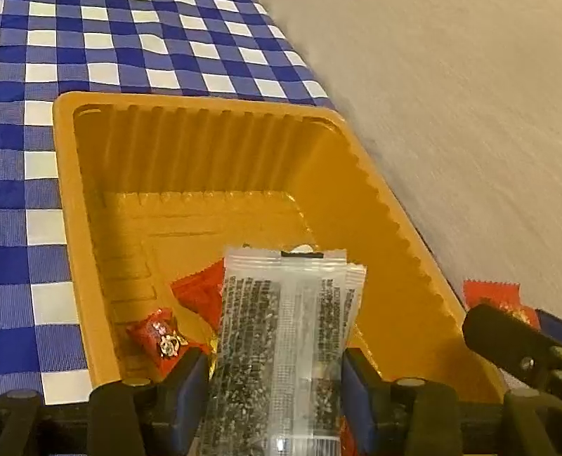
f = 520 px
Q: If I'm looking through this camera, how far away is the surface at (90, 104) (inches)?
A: 11.8
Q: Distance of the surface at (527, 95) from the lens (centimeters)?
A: 35.1
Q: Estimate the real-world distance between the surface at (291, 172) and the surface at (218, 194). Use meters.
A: 0.060
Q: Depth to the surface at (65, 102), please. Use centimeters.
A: 28.9
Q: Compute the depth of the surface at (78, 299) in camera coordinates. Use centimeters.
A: 21.6
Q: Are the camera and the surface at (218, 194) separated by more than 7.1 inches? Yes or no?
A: yes
